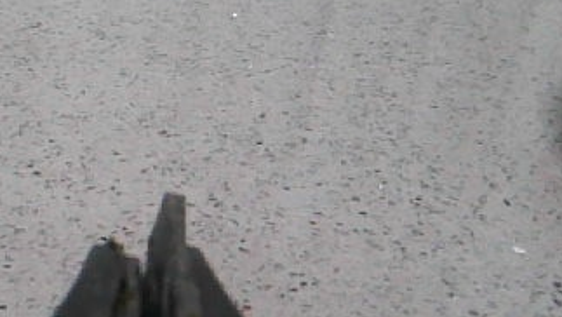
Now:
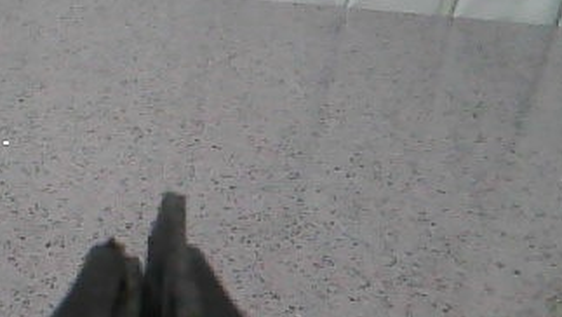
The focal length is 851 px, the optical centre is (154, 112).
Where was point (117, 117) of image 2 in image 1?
out of view
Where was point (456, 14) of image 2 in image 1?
out of view
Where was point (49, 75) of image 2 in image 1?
out of view
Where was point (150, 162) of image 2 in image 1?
out of view
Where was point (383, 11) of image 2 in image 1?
out of view
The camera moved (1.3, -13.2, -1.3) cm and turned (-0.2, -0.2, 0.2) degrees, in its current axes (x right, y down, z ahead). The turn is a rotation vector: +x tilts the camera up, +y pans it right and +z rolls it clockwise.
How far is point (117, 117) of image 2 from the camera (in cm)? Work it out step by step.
Same point in image 1: out of view, so can't triangulate
Depth by eye ≈ 55.0 cm
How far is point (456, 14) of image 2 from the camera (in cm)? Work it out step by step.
Same point in image 1: out of view, so can't triangulate
Depth by eye ≈ 77.5 cm
